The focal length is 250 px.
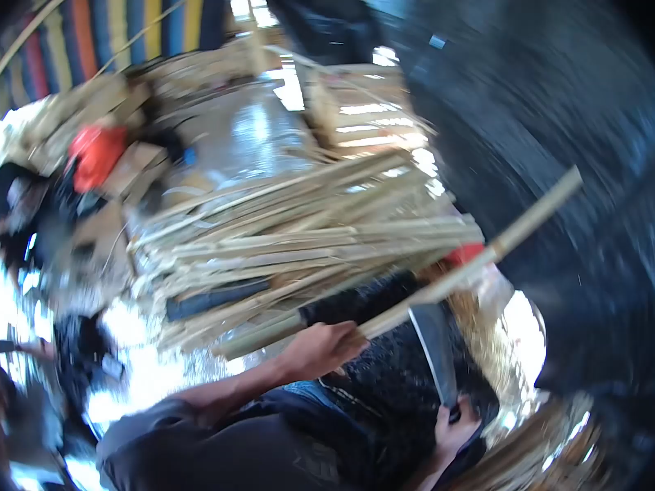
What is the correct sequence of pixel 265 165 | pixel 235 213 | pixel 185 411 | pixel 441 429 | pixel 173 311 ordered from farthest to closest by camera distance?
pixel 265 165 → pixel 235 213 → pixel 173 311 → pixel 441 429 → pixel 185 411

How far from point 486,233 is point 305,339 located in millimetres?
730

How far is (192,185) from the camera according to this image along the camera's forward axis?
0.804 m

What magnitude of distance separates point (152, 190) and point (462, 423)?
45.15 inches

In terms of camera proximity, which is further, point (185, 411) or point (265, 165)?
point (265, 165)

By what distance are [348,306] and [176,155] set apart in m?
0.925

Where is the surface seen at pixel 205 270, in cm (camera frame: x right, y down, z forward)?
(-33.3, 6.7, 62.7)

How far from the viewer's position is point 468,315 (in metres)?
1.040

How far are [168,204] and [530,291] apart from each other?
138.9cm

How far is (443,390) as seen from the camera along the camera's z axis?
0.320 meters

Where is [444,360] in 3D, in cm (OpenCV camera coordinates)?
(17.0, 16.3, 30.6)

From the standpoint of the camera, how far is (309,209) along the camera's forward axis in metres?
0.745

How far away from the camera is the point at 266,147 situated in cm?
90.3

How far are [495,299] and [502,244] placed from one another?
0.776m

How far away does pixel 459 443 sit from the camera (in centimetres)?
31.2

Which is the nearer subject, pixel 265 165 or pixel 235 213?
pixel 235 213

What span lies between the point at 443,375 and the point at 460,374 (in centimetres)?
30.0

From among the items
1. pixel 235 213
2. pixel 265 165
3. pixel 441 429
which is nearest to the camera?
pixel 441 429

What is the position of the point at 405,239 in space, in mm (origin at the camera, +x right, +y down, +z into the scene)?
(235, -19, 735)

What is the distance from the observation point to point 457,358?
0.549m

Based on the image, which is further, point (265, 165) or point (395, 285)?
point (265, 165)

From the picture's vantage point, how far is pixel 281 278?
649 millimetres

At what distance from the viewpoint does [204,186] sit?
80.1cm
